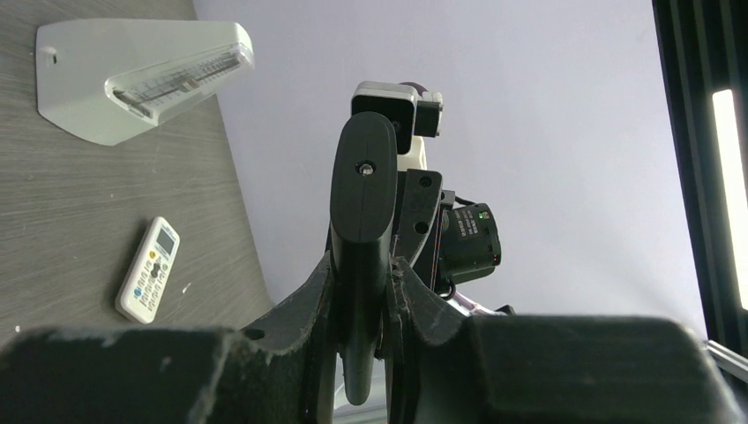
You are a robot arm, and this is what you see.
the remote physical width: 46 millimeters
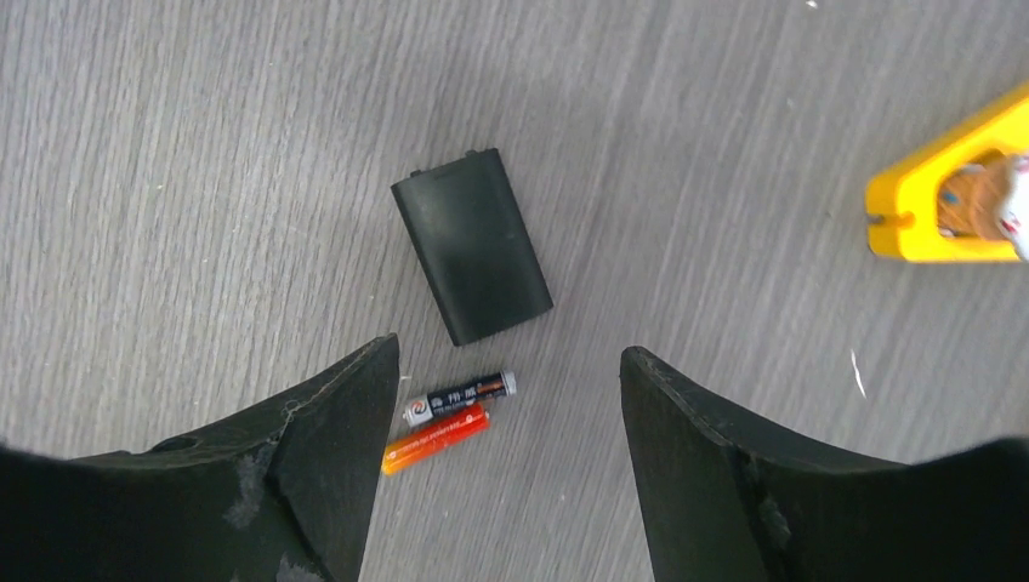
the black rectangular battery cover physical width: 38 millimeters
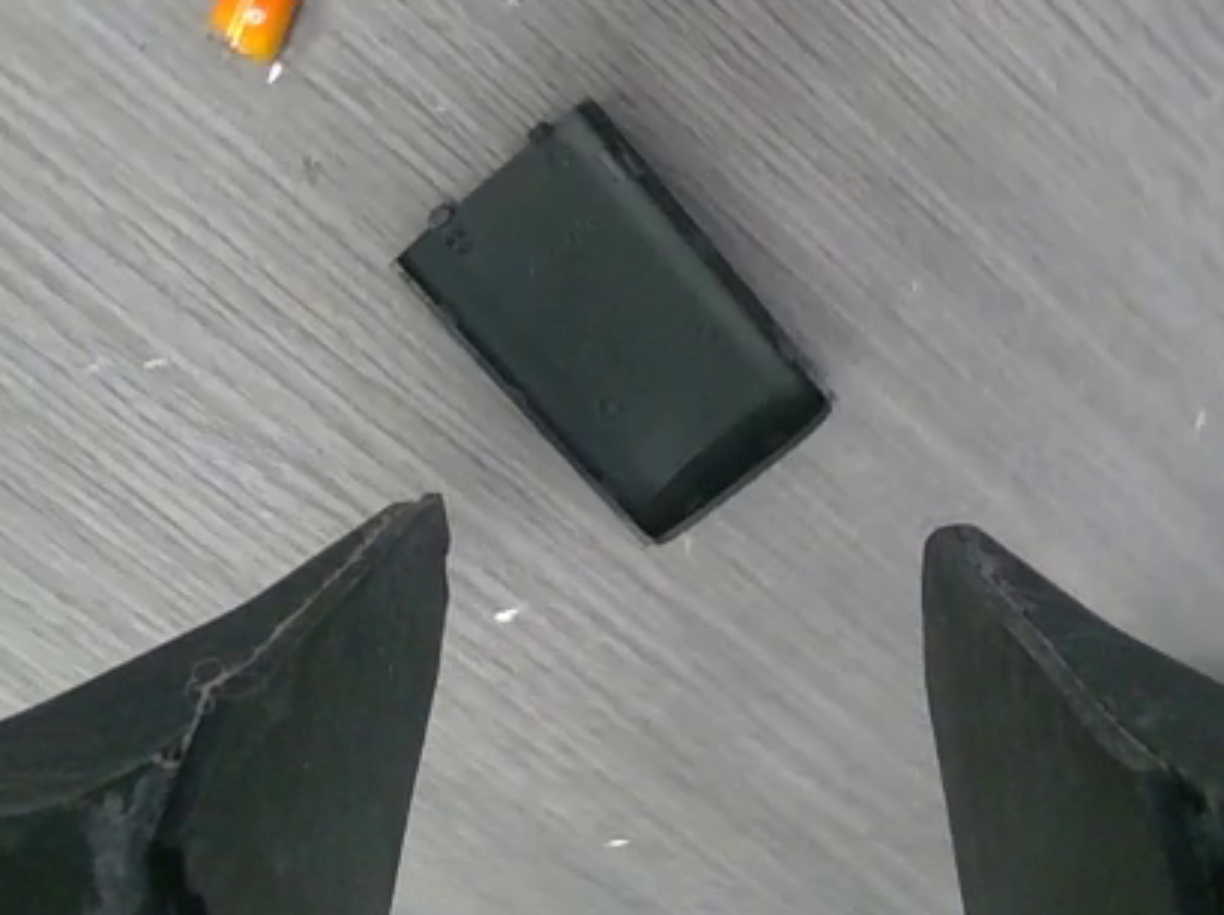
the small black cover physical width: 40 millimeters
